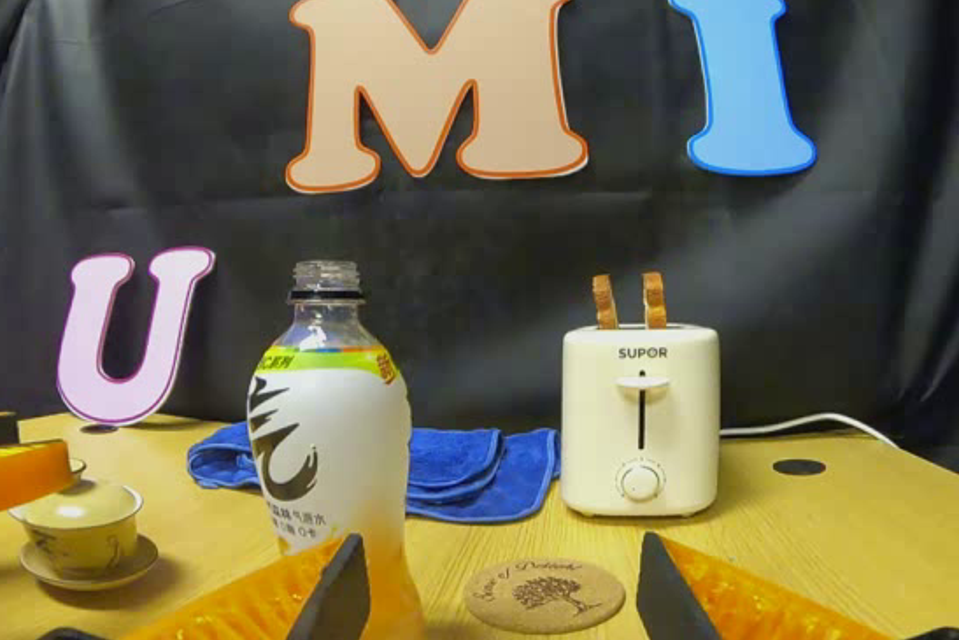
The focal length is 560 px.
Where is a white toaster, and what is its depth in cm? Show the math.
Pixel: (640, 374)
Opposite edges: (561, 420), (719, 420)
Apparent span = 719 - 561 = 158 px
Physical span ≈ 11.7 cm
Distance from the camera = focal length * physical span / apparent span = 560 * 11.7 / 158 = 41.5 cm
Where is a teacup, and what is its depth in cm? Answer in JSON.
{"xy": [79, 523], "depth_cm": 20.6}
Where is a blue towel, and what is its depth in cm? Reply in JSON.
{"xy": [484, 476], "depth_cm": 49.8}
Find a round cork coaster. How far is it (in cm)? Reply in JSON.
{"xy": [539, 593], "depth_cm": 28.5}
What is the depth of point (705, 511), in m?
0.401
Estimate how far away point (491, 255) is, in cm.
63.3
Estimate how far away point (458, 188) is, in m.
0.626
